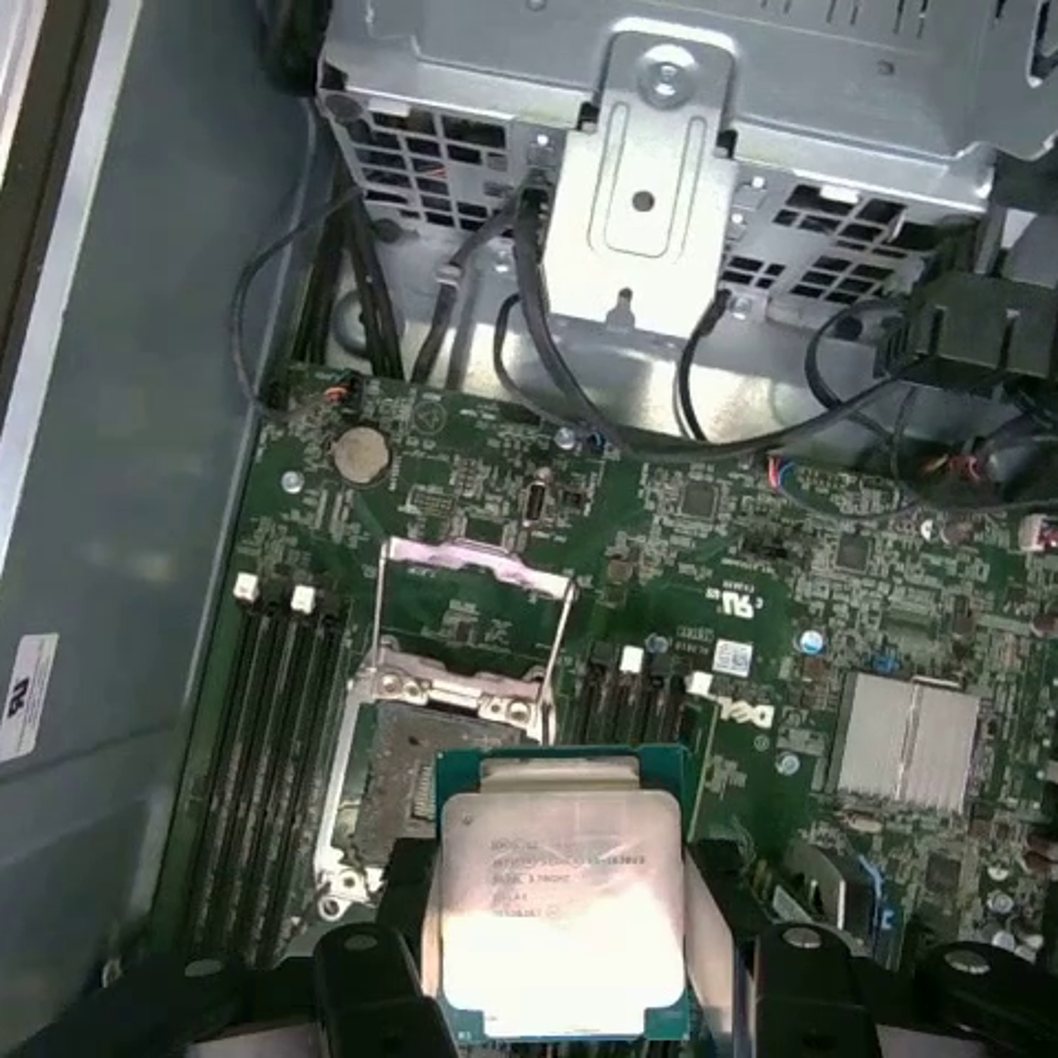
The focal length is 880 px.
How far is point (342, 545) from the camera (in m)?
0.32
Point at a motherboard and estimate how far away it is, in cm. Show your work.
Pixel: (851, 662)
Opposite edges: (207, 650), (1045, 809)
Size in the image = √((1045 - 207)² + (809 - 650)²) = 853 px
True size ≈ 30.4 cm
Distance = focal length × true size / size in the image = 880 × 30.4 / 853 = 31.4 cm
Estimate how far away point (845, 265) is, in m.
0.29
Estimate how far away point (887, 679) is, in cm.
30.4
